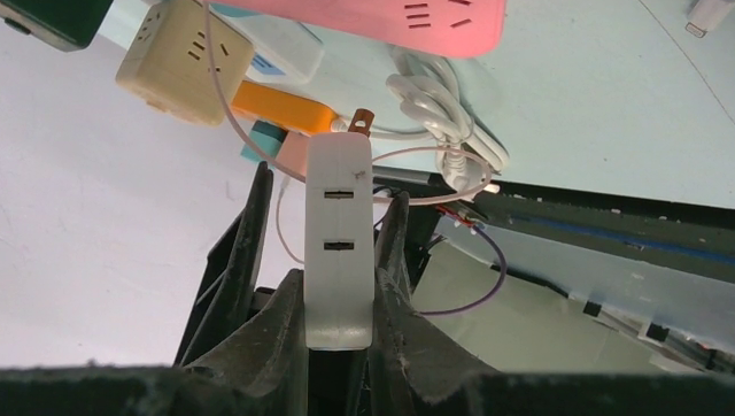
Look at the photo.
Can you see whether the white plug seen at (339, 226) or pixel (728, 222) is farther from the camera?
pixel (728, 222)

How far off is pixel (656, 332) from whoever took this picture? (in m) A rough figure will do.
0.83 m

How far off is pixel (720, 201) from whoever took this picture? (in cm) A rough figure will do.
30 cm

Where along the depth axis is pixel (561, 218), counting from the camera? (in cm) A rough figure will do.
49 cm

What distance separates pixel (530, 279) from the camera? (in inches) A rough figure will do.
40 in

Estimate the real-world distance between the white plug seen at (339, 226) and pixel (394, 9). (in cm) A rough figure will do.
8 cm

